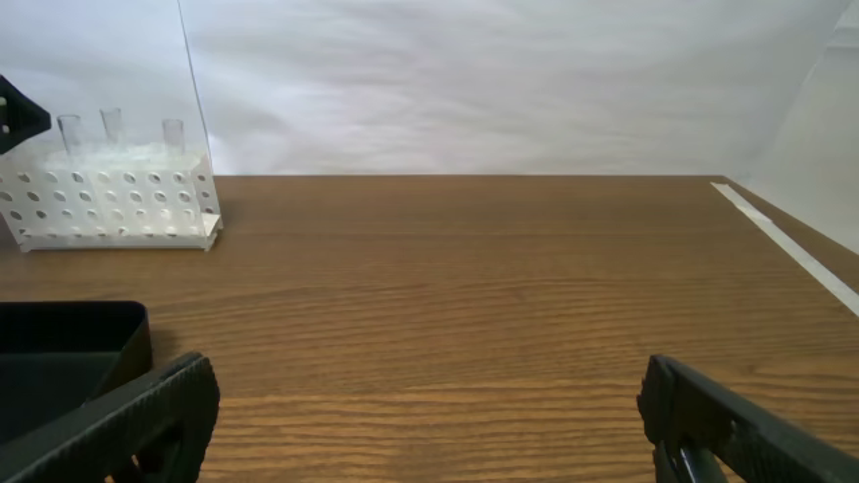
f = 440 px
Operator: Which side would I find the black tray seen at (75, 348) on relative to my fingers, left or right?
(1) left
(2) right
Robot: (1) left
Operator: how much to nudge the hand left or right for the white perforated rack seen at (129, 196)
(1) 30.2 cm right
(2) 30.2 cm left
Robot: (2) 30.2 cm left
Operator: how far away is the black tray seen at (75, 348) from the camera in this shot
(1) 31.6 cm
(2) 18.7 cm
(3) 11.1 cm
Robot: (1) 31.6 cm
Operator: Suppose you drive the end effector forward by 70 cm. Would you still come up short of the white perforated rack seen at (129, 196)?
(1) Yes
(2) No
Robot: (2) No
